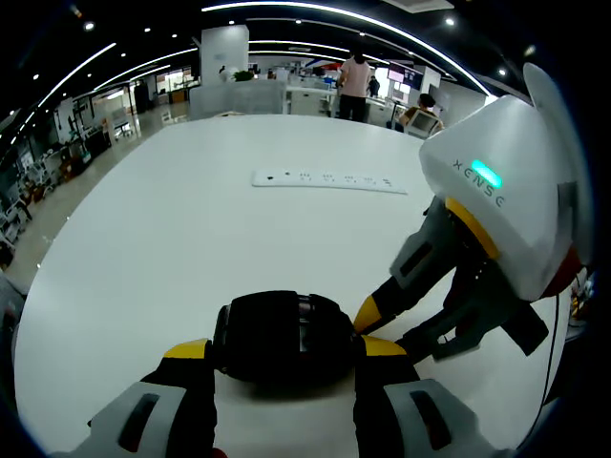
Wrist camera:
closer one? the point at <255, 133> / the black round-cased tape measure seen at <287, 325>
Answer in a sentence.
Pretty sure it's the black round-cased tape measure seen at <287, 325>.

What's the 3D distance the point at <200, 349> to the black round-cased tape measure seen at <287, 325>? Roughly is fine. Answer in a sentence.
My estimate is 45 millimeters.

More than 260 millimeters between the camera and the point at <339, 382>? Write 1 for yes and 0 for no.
0

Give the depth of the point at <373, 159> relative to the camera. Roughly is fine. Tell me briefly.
455 millimeters.

